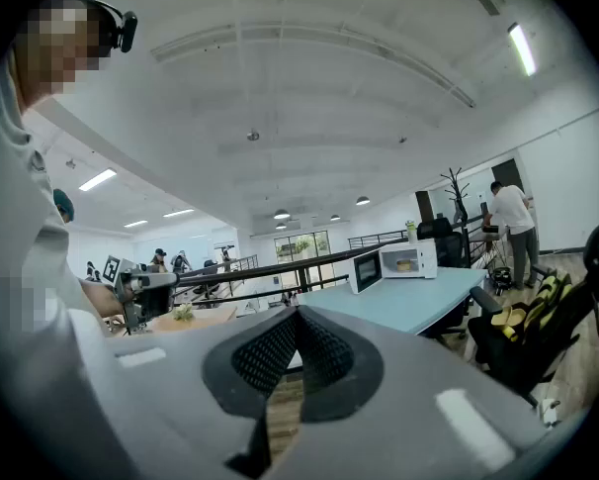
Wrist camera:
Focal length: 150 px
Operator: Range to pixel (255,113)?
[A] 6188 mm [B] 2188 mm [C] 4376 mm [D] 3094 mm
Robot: [B] 2188 mm
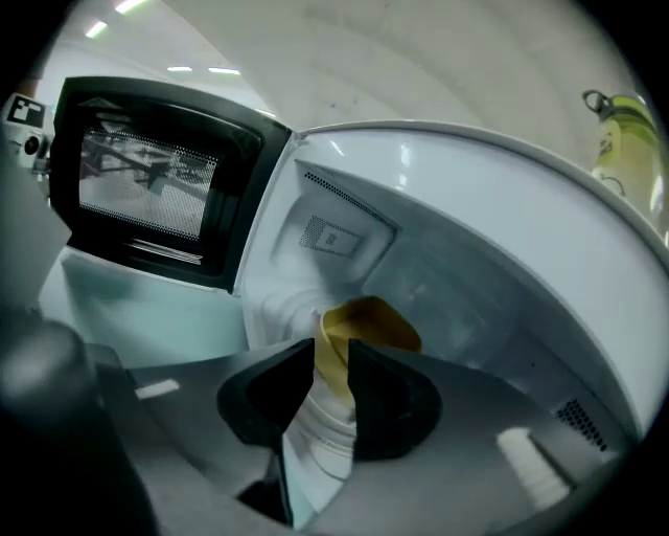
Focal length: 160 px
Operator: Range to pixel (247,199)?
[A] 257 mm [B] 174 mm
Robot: [B] 174 mm
